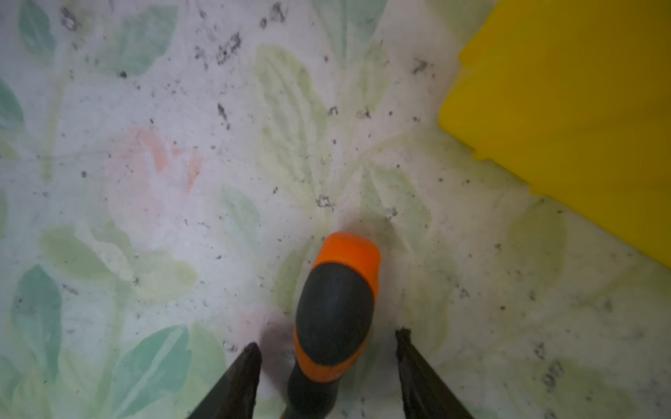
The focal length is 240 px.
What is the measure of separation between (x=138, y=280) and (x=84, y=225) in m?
0.031

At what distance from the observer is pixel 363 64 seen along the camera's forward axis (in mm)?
86

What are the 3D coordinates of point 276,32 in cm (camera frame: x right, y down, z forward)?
(-2.0, -6.4, 8.7)

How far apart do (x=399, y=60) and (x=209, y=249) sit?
10.1 centimetres

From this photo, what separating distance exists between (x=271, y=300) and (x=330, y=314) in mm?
37

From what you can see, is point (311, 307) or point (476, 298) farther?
point (476, 298)

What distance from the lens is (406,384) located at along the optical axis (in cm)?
8.0

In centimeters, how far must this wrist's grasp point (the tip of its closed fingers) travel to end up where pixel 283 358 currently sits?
2.1

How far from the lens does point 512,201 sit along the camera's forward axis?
0.089 m

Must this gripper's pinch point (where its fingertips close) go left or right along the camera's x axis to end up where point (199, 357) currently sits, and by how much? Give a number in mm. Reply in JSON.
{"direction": "left", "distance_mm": 57}

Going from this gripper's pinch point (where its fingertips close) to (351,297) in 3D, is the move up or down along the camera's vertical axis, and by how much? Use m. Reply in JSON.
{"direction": "up", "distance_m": 0.027}

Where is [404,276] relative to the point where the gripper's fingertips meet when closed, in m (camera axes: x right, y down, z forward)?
(0.031, -0.028, 0.000)

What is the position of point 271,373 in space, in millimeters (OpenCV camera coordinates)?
(-26, 64, 103)

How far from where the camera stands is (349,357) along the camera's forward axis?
0.249ft

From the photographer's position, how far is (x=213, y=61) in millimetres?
89

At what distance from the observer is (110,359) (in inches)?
4.13

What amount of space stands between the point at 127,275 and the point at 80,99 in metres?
0.069

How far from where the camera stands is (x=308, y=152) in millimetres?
91

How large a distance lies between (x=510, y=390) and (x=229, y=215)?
0.442 ft

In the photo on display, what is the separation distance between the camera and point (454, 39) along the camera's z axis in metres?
0.084

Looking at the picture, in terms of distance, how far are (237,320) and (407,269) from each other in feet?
0.242

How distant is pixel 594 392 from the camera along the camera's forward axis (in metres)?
0.096

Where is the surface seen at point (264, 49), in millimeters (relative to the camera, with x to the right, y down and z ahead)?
(-25, -59, 88)
